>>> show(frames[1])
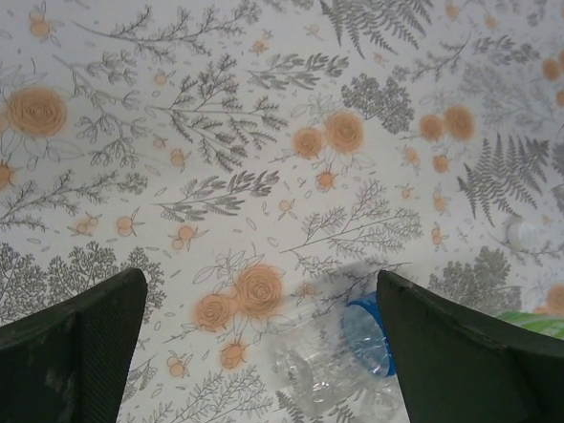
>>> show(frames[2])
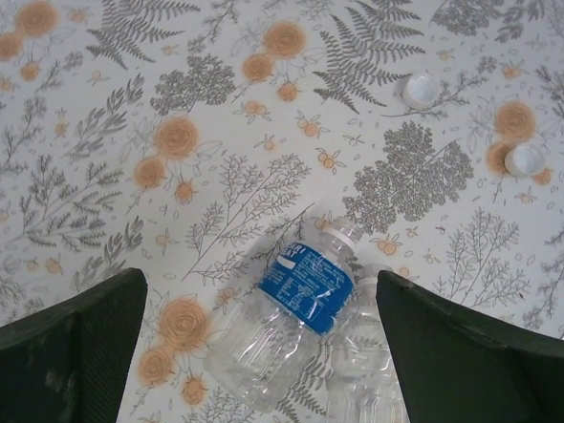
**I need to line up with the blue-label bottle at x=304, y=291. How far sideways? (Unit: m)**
0.033 m to the right.

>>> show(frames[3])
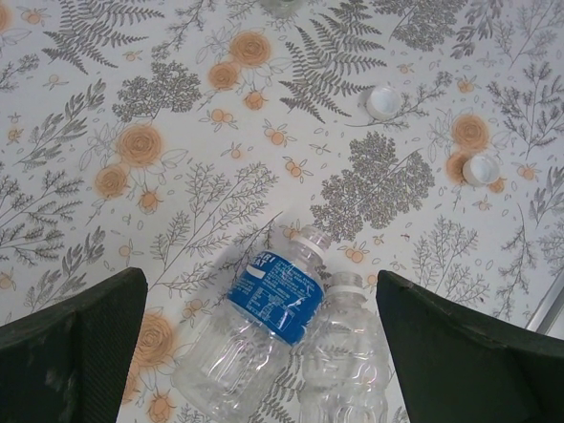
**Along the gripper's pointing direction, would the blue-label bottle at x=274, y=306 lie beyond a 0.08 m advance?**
No.

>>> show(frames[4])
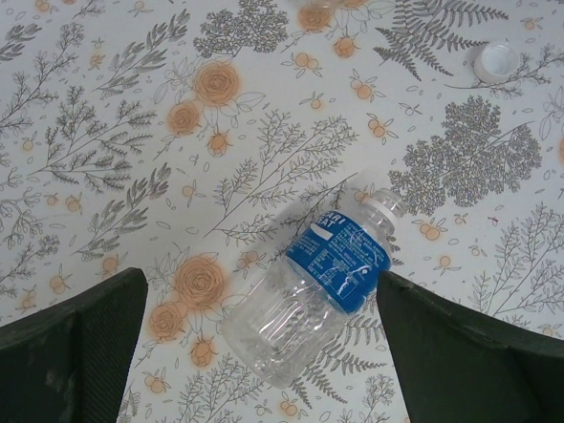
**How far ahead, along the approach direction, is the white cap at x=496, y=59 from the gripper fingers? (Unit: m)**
0.236 m.

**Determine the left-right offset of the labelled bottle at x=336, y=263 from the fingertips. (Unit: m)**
0.051 m to the right.

